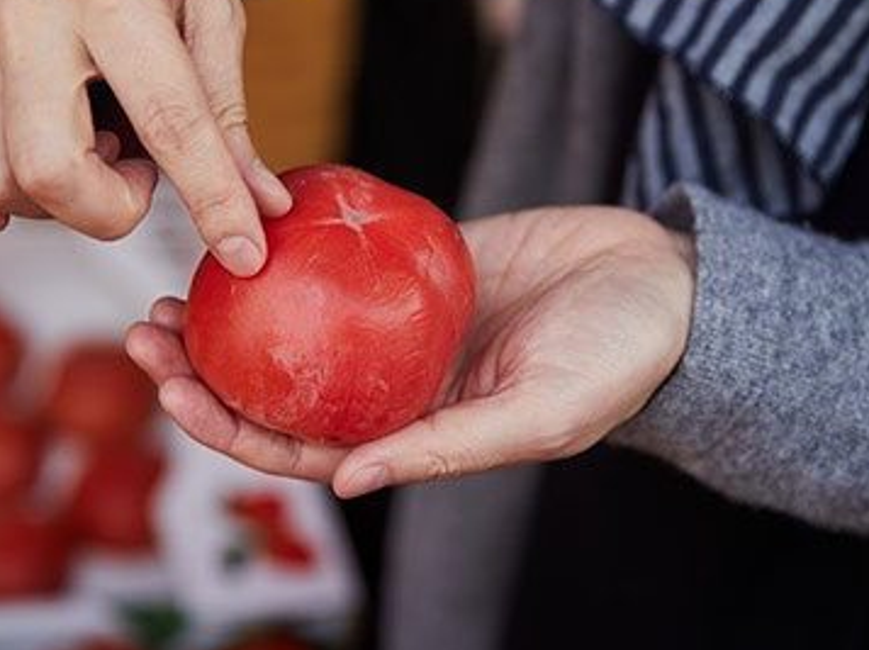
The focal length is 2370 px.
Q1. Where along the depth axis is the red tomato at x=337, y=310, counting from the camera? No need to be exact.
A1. around 648 mm

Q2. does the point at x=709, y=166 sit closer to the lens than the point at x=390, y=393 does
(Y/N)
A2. N

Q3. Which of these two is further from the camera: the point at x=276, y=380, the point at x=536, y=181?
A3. the point at x=536, y=181

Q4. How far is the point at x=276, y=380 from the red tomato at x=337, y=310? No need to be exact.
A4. around 26 mm

